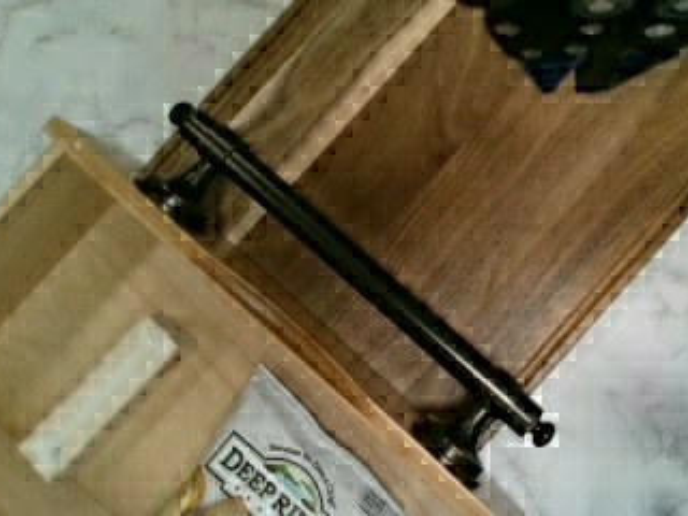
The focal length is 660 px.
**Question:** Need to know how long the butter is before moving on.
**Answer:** 4.6 in

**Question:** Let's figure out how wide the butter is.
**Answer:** 1.1 in

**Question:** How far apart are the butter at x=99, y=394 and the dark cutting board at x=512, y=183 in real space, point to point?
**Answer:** 11.9 in

